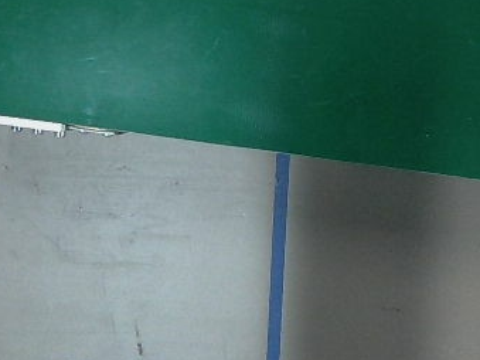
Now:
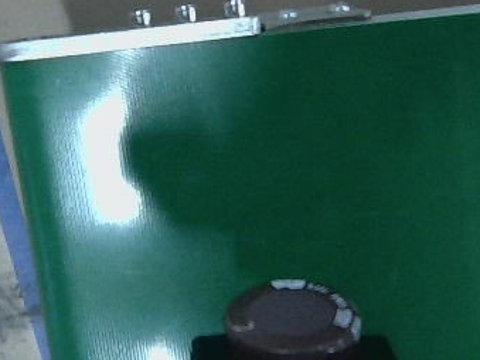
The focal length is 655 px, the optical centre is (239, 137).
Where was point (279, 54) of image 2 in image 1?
out of view
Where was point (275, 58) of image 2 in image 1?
out of view
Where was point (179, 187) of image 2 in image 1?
out of view
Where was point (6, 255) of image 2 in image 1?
out of view
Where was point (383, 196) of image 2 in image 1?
out of view
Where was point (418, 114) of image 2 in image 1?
out of view
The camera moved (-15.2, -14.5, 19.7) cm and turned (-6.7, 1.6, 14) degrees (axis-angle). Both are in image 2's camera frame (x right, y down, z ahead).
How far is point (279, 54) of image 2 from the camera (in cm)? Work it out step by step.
Match in image 1: out of view, so can't triangulate
Depth ≈ 19.5 cm
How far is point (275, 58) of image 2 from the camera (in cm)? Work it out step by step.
Match in image 1: out of view, so can't triangulate
Depth ≈ 19.5 cm
